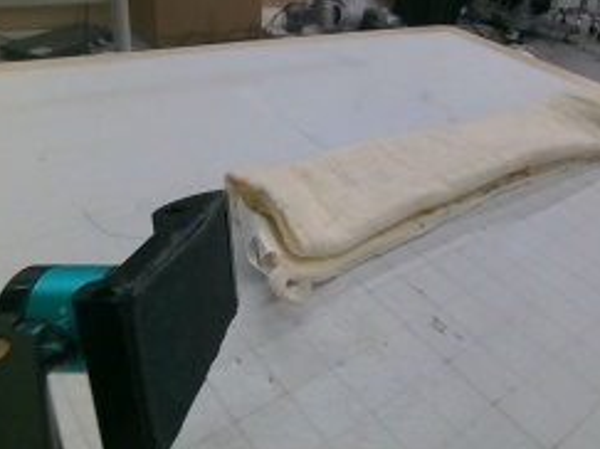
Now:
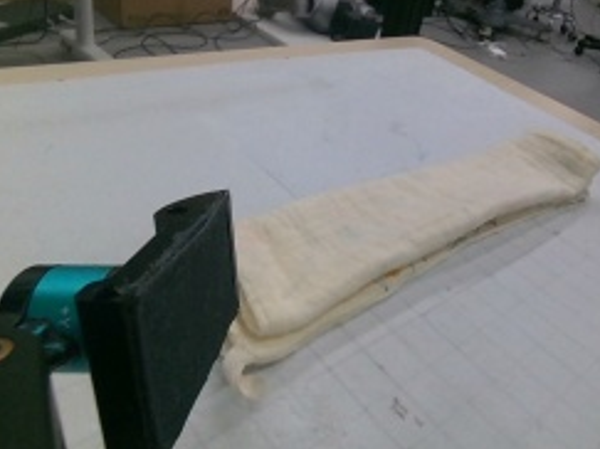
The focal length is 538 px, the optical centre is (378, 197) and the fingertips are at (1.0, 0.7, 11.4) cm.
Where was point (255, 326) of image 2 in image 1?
[297, 248]
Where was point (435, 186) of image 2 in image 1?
[466, 138]
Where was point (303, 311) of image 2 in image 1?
[342, 237]
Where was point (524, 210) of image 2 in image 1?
[556, 162]
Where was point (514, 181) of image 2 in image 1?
[545, 135]
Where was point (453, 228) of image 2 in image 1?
[485, 171]
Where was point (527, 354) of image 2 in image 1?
[564, 283]
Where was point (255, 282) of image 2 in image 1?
[297, 211]
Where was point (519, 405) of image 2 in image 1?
[558, 325]
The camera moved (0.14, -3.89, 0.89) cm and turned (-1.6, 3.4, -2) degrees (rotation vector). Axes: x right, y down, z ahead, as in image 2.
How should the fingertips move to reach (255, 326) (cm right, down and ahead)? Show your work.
Match in image 1: (297, 248)
Lens distortion: small
With the camera's turn undone = (297, 248) rotated by (1.6, -3.4, 2) degrees = (263, 230)
Shift in y = 230 − 326 = -96 px
Pixels from centre = 230 − 197 = 33 px
Depth = (focal length × move down − pixels from centre × move ahead) ÷ shift = (538 × (-3.89) − 33 × 0.89) ÷ (-96) = (-2092.82 − 29.37) ÷ (-96) = -2122.19 ÷ (-96) = 22.1 cm
Right of the camera = (x − centre x) × depth ÷ focal length = (255 − 378) × 22.1 ÷ 538 = -5.1 cm
Down from the camera = (y − centre y) × depth ÷ focal length = (326 − 197) × 22.1 ÷ 538 = 5.3 cm
Offset = (right, down, depth) − fingertips = (-5.1, 5.3, 22.1) − (1.0, 0.7, 11.4) = (-6.1, 4.6, 10.7) cm
Between the fingers? no
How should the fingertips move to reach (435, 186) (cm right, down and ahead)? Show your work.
Match in image 1: (466, 138)
Lens distortion: small
With the camera's turn undone = (466, 138) rotated by (1.6, -3.4, 2) degrees = (436, 126)
Shift in y = 126 − 186 = -60 px
Pixels from centre = 126 − 197 = -71 px
Depth = (focal length × move down − pixels from centre × move ahead) ÷ shift = (538 × (-3.89) − (-71) × 0.89) ÷ (-60) = (-2092.82 − (-63.19)) ÷ (-60) = -2029.63 ÷ (-60) = 33.8 cm
Right of the camera = (x − centre x) × depth ÷ focal length = (435 − 378) × 33.8 ÷ 538 = 3.6 cm
Down from the camera = (y − centre y) × depth ÷ focal length = (186 − 197) × 33.8 ÷ 538 = -0.7 cm
Offset = (right, down, depth) − fingertips = (3.6, -0.7, 33.8) − (1.0, 0.7, 11.4) = (2.6, -1.4, 22.4) cm
Between the fingers? no
